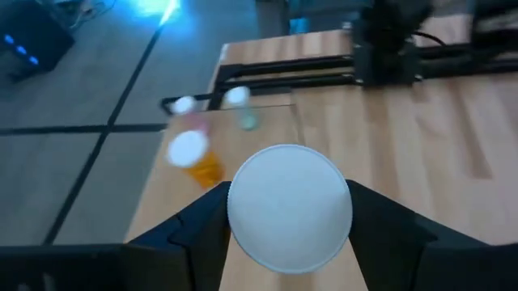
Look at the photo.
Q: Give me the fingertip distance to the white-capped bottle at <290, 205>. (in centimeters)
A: 1.8cm in a straight line.
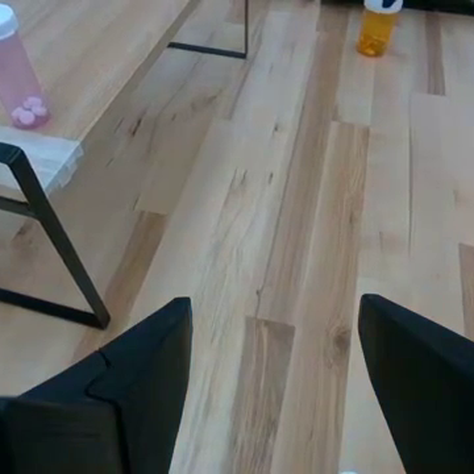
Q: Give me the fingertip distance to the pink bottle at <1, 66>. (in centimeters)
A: 20.6cm in a straight line.
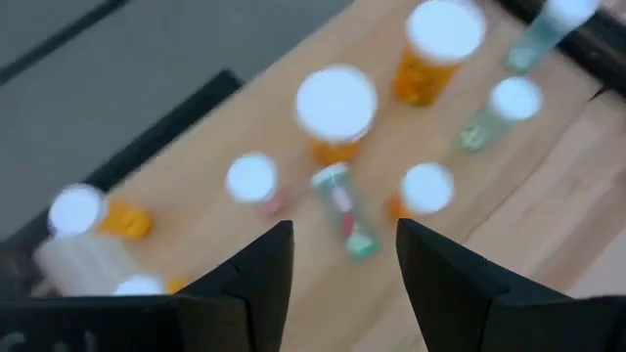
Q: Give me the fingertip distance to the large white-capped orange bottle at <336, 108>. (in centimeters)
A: 8.6cm in a straight line.
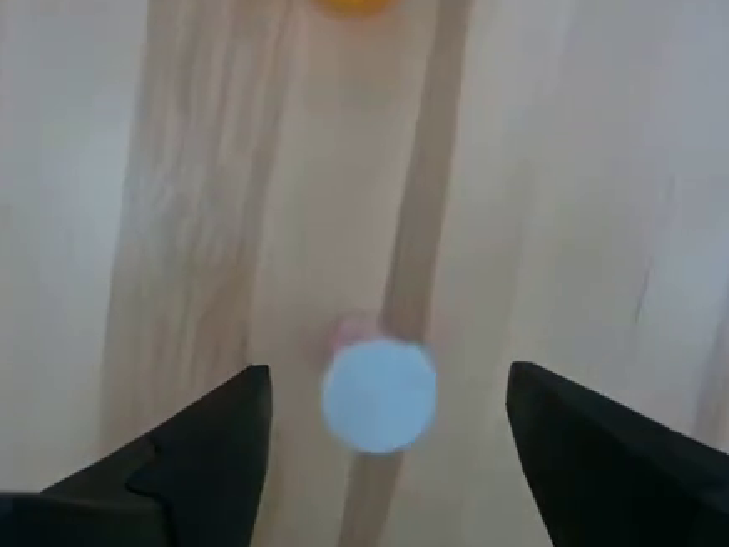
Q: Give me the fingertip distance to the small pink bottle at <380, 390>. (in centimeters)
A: 1.8cm in a straight line.
